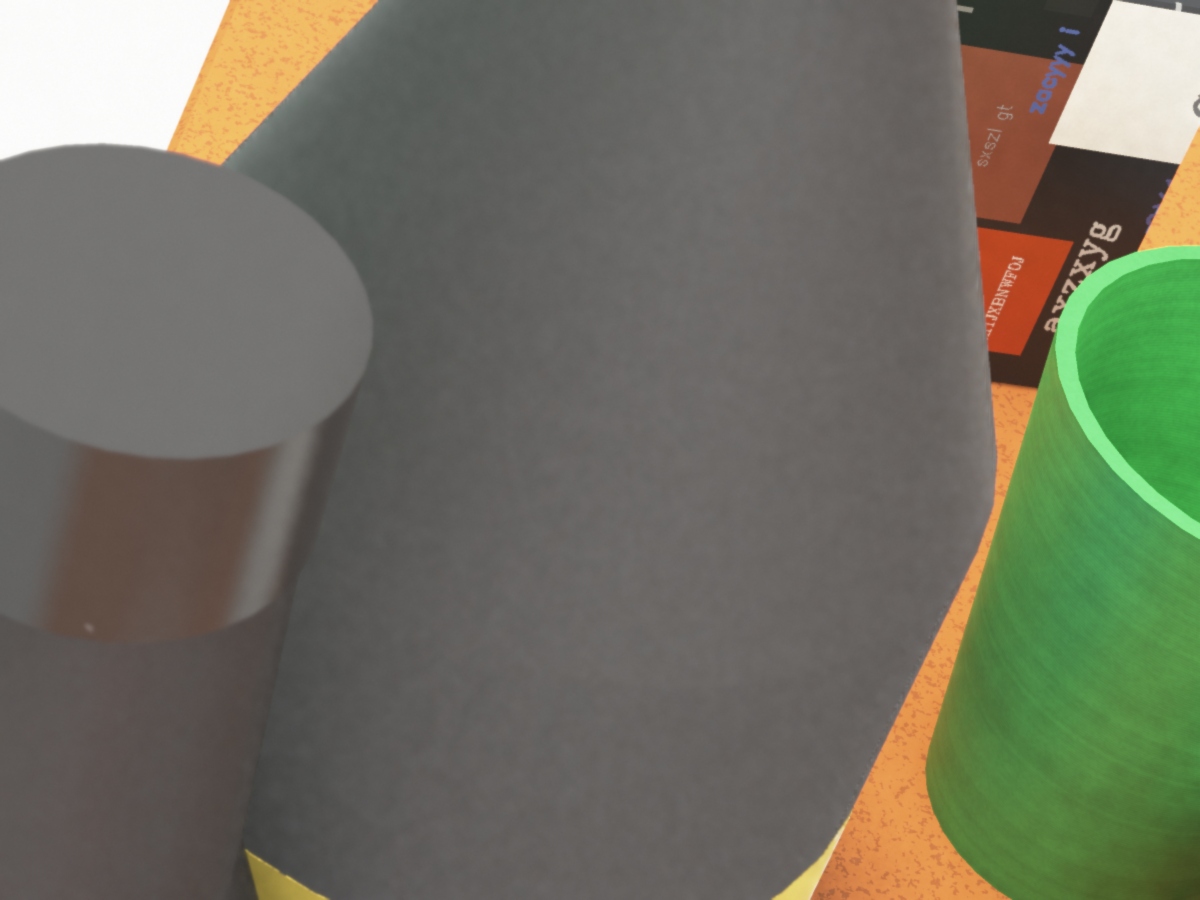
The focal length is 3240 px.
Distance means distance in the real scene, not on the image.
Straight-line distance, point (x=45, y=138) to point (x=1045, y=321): 40 in.
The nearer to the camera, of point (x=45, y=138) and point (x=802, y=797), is point (x=802, y=797).
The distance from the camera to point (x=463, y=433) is 10 in.
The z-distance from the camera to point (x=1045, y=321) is 23 in.
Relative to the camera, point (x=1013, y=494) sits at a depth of 19 in.
